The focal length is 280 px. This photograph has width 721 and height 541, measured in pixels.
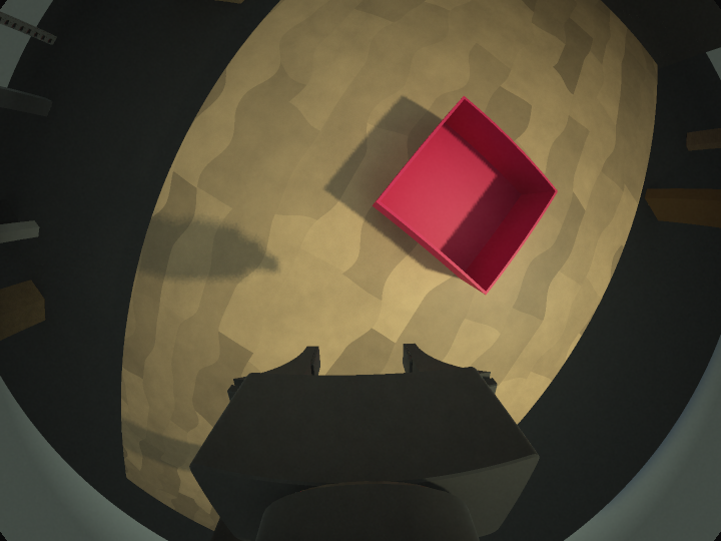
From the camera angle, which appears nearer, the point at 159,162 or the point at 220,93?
the point at 220,93

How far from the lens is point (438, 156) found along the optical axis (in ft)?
0.917

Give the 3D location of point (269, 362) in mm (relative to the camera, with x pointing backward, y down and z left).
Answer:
(-327, 117, 115)

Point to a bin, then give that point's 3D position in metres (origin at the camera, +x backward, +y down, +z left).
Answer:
[469, 196], at (-0.288, -0.083, -0.122)

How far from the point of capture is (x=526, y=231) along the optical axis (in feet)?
0.765

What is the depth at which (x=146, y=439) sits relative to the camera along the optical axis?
367 mm

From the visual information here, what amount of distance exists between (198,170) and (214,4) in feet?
4.565

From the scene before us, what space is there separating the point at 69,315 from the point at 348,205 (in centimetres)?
206.6

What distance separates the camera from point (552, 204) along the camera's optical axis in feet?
0.956

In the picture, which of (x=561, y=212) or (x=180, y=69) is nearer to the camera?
(x=561, y=212)

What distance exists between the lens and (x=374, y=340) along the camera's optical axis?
321 mm

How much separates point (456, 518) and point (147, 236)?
0.412 metres

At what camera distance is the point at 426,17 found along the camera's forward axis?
245 millimetres

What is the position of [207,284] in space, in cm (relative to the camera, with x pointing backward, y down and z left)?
(-30.8, 1.7, 18.9)

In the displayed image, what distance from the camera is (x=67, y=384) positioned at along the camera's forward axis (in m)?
1.183

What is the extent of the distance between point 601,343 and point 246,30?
239.0 centimetres

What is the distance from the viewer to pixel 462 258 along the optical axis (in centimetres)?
30.1

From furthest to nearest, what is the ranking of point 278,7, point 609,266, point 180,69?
point 180,69 → point 609,266 → point 278,7
